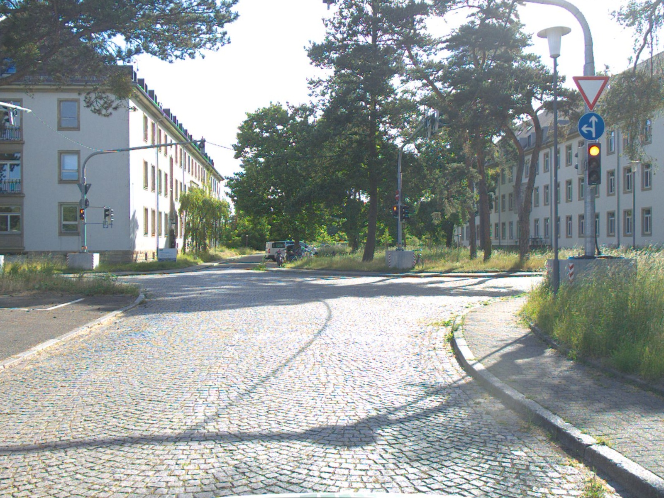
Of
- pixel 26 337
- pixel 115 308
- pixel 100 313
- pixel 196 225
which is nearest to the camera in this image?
pixel 26 337

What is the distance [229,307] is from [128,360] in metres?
7.17

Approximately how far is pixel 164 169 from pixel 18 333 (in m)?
49.8

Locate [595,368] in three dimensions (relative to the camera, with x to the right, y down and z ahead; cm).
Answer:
(308, 133, 790)

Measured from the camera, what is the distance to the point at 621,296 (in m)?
8.44

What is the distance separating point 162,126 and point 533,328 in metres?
52.2

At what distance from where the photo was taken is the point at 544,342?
1002 centimetres

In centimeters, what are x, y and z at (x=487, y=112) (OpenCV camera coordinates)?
(805, -672, 3483)

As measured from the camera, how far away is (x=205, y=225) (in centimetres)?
6580

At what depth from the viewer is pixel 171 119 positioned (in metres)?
68.1

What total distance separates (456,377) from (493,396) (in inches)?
37.9

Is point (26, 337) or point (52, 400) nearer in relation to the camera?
point (52, 400)

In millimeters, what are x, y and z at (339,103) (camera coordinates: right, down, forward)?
(417, -8242, 39847)

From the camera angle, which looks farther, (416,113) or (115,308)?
(416,113)

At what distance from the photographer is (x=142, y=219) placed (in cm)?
5033

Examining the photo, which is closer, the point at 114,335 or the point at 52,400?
the point at 52,400

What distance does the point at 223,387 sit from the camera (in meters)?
7.19

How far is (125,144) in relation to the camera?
153ft

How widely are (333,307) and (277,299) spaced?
2741mm

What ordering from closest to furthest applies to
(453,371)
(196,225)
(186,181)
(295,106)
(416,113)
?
(453,371) → (416,113) → (295,106) → (196,225) → (186,181)

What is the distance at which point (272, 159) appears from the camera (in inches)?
2127

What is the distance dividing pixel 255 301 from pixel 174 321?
459 cm

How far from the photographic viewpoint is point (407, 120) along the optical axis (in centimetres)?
3998
